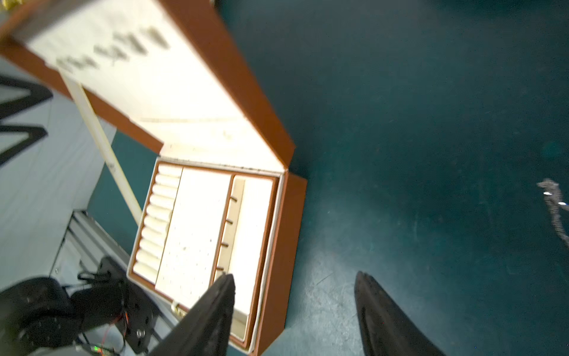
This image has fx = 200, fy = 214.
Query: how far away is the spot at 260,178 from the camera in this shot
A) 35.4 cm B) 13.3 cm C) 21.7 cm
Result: C
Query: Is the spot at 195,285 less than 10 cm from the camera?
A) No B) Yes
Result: A
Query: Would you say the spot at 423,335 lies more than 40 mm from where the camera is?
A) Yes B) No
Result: A
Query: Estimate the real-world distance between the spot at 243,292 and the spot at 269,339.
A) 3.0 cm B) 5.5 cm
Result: B
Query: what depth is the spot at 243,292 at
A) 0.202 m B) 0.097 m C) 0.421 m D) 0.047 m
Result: A
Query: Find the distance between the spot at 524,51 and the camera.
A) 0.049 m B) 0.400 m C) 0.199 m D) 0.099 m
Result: C
